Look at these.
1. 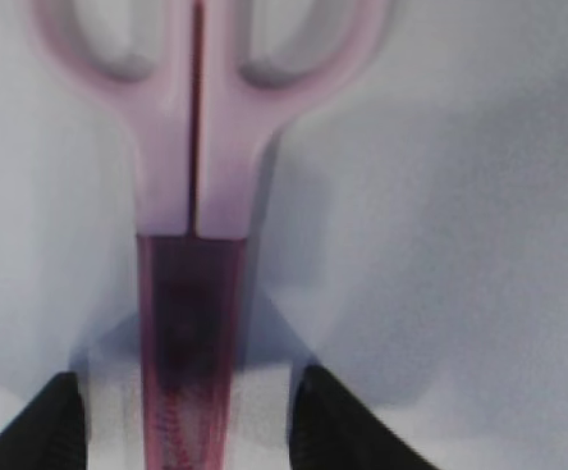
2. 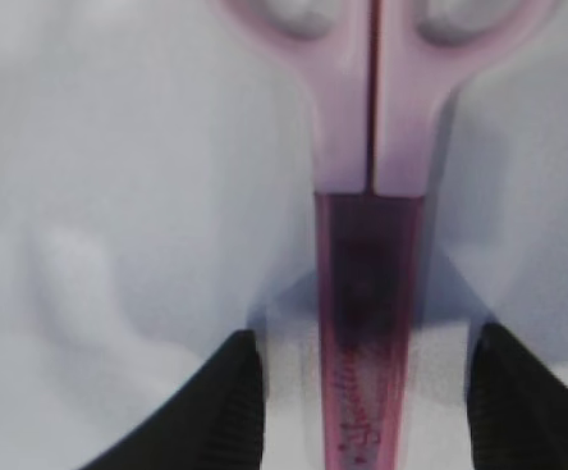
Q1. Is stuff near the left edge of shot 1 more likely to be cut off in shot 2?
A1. No.

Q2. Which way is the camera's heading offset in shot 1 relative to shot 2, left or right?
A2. Right.

